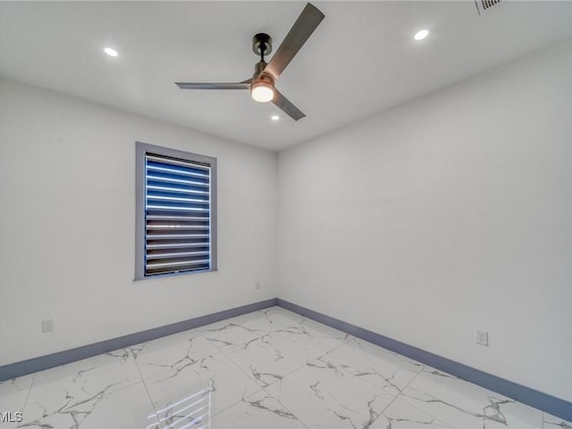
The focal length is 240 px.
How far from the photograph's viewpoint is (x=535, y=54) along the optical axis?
6.67ft

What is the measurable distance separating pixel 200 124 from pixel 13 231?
2.16 m

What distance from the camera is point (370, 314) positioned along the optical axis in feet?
9.69

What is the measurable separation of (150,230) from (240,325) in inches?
68.6

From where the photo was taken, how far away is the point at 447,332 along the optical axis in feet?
7.82

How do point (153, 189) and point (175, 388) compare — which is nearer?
point (175, 388)

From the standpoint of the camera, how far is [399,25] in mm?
1728

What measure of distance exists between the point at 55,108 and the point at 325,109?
2.79m

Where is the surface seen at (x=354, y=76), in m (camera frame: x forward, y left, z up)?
(2.27, -0.62, 1.26)

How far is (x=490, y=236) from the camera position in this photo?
2184 mm

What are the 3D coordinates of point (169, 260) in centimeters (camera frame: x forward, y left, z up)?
(307, 150, -59)

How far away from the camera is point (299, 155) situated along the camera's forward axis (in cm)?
393

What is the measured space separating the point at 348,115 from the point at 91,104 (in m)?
2.88

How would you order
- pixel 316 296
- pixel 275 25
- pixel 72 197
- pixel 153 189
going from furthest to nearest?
pixel 316 296, pixel 153 189, pixel 72 197, pixel 275 25

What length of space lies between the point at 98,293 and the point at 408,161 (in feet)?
11.9

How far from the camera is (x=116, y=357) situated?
245cm

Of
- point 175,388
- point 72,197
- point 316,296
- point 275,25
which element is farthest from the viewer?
point 316,296

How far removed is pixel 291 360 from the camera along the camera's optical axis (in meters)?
2.50

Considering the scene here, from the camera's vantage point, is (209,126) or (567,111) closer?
(567,111)

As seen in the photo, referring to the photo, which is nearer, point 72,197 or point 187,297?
point 72,197

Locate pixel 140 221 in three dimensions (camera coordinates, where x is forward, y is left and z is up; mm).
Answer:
(2803, 1727, -81)

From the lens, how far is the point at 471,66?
7.12ft

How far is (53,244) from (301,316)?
124 inches
